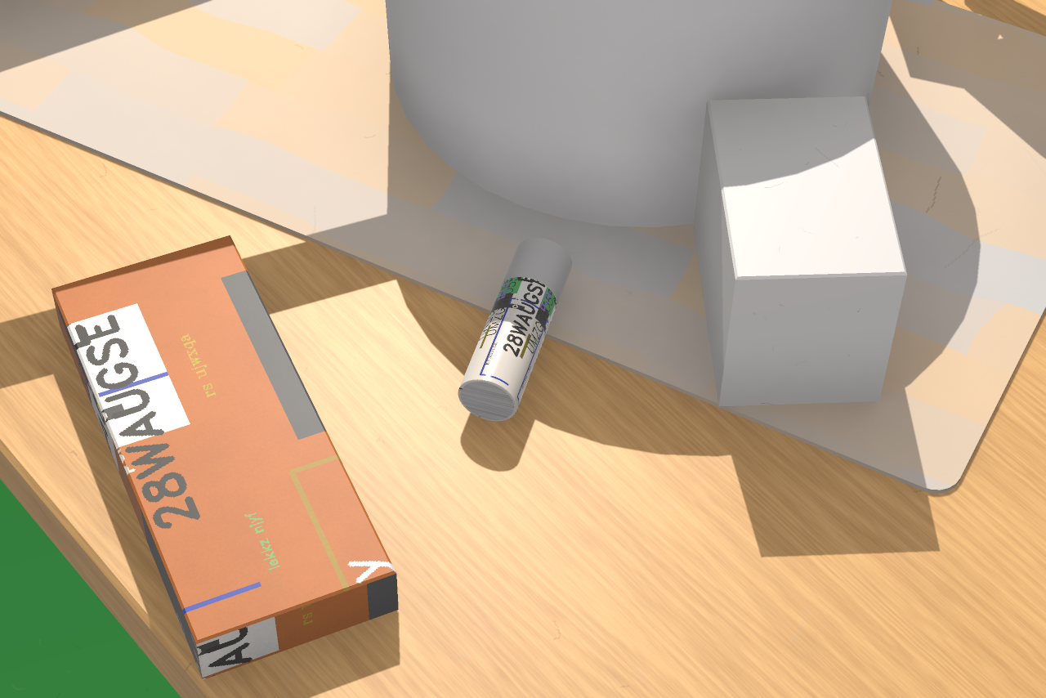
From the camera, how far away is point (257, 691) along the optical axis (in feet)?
2.158

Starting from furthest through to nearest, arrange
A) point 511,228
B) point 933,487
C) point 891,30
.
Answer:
point 891,30 → point 511,228 → point 933,487

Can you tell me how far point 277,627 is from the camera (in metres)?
0.656

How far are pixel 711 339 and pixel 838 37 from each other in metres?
0.116

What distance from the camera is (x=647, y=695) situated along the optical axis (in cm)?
65.9

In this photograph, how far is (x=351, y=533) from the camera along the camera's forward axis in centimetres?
67.1

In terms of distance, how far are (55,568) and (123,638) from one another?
0.288 ft

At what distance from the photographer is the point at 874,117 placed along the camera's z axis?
83.0 cm

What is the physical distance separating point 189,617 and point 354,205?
20.2cm

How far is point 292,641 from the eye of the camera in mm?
665

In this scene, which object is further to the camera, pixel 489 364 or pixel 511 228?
pixel 511 228

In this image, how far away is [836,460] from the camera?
72.1cm

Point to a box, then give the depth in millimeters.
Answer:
(796, 251), 691 millimeters

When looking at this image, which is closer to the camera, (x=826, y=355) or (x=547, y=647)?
(x=547, y=647)

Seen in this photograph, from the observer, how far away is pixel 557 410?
0.733 metres

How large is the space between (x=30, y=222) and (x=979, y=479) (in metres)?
0.357

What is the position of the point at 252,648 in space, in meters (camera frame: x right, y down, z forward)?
(-0.084, 0.093, 0.658)

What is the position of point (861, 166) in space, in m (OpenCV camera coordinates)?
(0.115, -0.062, 0.718)
